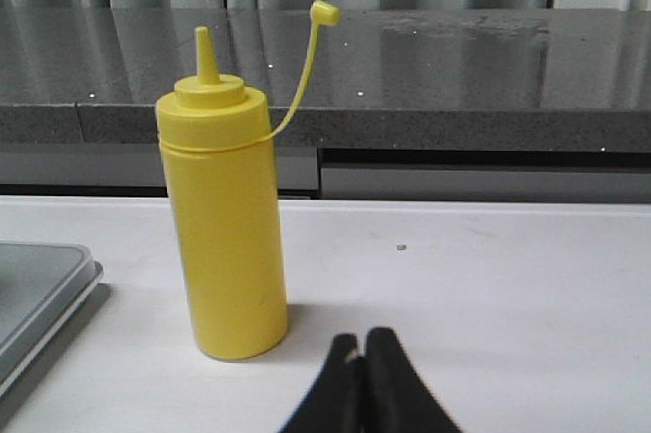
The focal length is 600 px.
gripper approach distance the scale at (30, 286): 26.5 cm.
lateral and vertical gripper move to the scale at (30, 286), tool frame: Left by 22.8 cm and down by 11.9 cm.
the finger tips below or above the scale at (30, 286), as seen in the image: Below.
